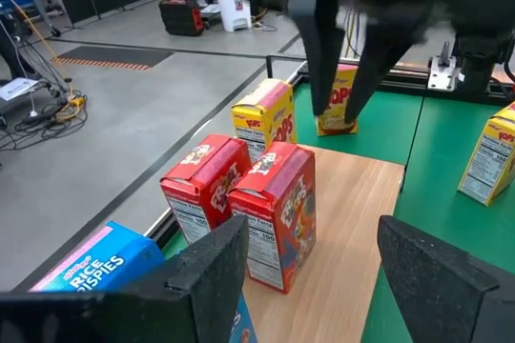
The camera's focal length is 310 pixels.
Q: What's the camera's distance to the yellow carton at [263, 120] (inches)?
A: Roughly 12.5 inches
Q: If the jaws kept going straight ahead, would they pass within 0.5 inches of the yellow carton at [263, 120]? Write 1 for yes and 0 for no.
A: 0
